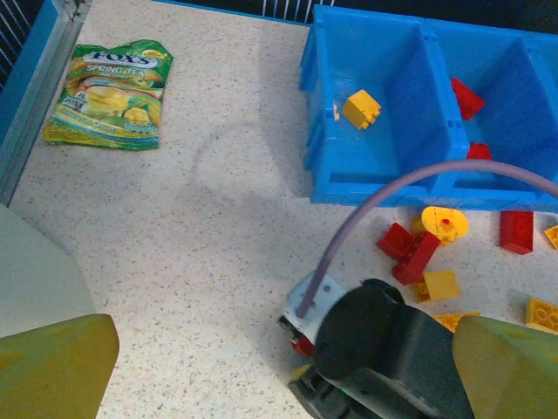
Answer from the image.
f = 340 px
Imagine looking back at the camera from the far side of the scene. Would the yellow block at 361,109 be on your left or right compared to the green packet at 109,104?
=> left
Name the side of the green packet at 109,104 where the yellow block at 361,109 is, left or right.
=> right
